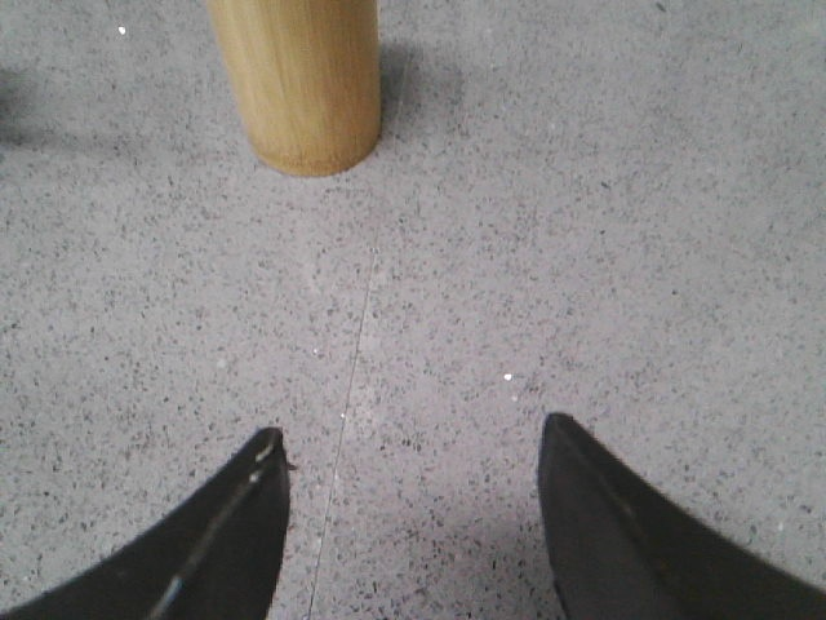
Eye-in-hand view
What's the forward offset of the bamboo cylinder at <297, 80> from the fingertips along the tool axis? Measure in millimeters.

215mm.

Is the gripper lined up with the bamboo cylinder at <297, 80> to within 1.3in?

No.

